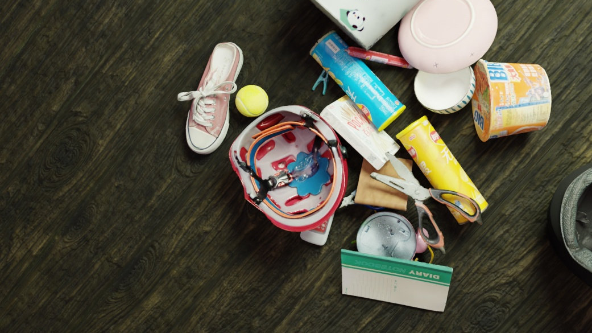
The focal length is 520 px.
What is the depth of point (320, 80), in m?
1.064
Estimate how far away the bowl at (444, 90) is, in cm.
100.2
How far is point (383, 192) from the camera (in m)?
1.015
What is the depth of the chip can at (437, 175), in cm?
101.3
